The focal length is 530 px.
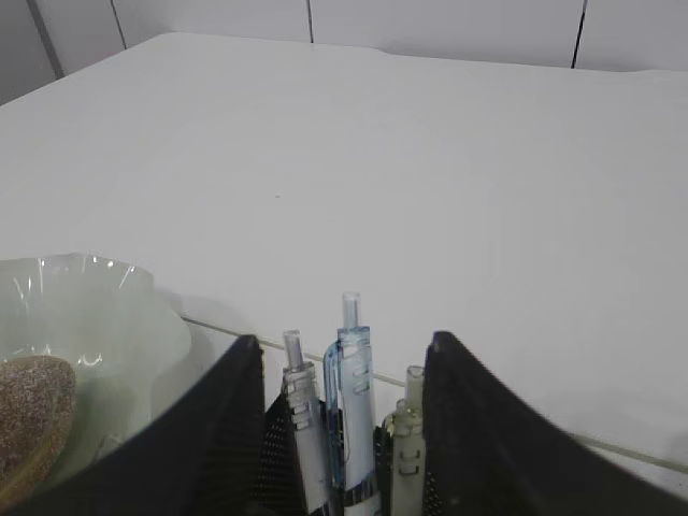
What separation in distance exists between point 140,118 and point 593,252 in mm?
550

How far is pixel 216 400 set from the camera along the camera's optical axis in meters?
0.087

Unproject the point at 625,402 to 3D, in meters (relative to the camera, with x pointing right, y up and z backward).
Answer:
(0.157, -0.093, -0.299)

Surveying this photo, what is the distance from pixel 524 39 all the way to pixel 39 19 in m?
0.942

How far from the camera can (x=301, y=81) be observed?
75.2 cm

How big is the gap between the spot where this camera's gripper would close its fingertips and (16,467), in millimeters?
215

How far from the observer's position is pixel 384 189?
1.645ft

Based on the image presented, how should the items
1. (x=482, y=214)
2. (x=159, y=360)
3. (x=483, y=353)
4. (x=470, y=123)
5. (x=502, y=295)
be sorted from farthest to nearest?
(x=470, y=123), (x=482, y=214), (x=502, y=295), (x=483, y=353), (x=159, y=360)

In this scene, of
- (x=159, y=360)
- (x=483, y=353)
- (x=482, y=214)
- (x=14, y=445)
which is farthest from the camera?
(x=482, y=214)

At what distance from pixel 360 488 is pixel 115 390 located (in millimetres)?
207

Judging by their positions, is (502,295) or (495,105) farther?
(495,105)

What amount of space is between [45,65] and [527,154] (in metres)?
1.029

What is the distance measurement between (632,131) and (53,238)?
583 mm

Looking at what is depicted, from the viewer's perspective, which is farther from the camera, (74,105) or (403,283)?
(74,105)

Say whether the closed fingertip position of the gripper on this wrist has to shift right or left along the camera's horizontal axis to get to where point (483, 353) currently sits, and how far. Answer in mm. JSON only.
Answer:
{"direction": "right", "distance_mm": 88}

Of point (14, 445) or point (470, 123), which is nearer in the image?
point (14, 445)

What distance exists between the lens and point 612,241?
41.8 cm

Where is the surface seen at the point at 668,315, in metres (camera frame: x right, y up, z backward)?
(0.212, -0.051, -0.350)

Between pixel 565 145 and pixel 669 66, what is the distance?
294mm

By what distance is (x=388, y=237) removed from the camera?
0.441m

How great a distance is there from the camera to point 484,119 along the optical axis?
613mm

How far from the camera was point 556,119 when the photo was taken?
0.602 meters

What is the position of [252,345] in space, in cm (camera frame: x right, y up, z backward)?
(-1.9, -2.2, -10.8)

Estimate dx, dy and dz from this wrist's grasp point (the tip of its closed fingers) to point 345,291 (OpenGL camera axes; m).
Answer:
(0.001, -0.015, -0.268)

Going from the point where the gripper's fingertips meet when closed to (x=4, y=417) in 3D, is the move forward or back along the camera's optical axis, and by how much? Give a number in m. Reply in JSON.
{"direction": "forward", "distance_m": 0.123}

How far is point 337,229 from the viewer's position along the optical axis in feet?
1.489

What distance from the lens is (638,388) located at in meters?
0.306
